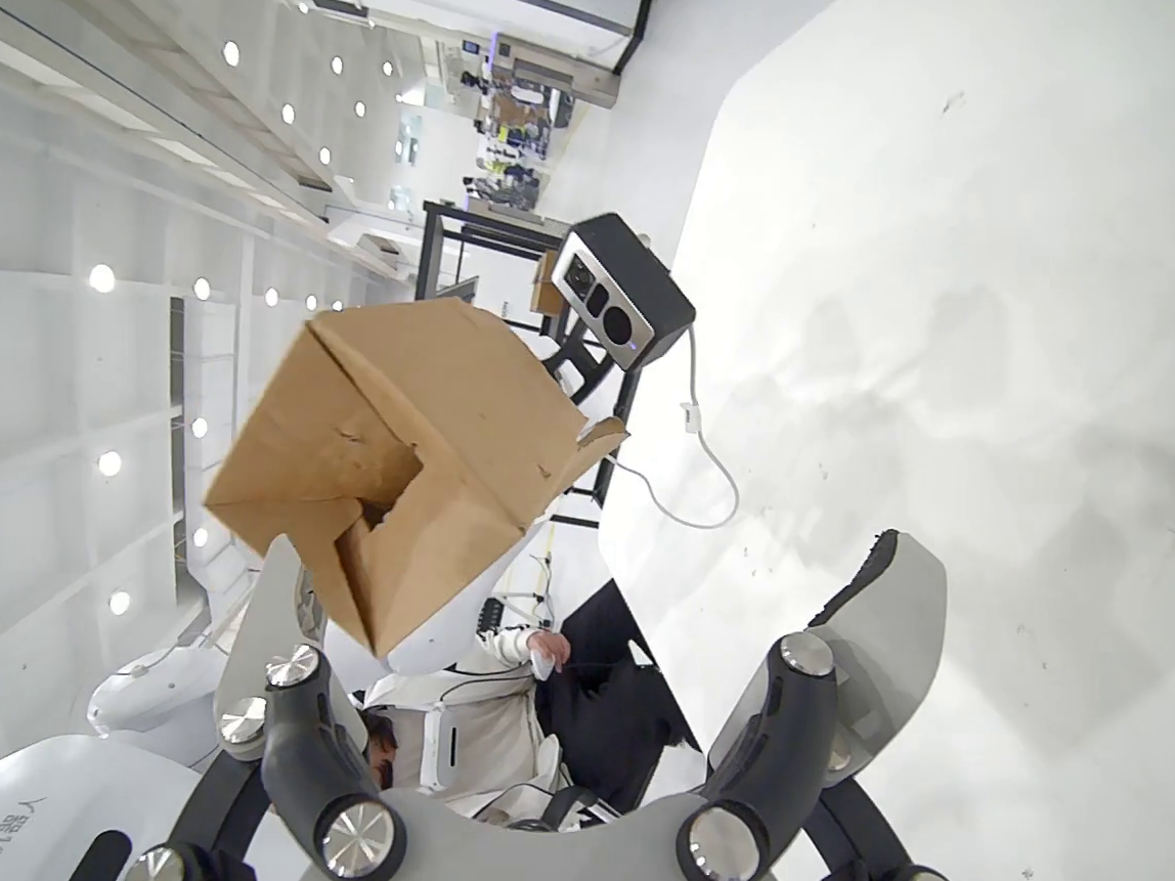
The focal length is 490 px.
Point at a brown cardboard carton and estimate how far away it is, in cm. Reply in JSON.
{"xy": [407, 440], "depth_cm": 13.2}
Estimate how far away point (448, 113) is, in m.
4.910
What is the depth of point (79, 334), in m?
3.192
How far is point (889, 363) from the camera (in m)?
0.275
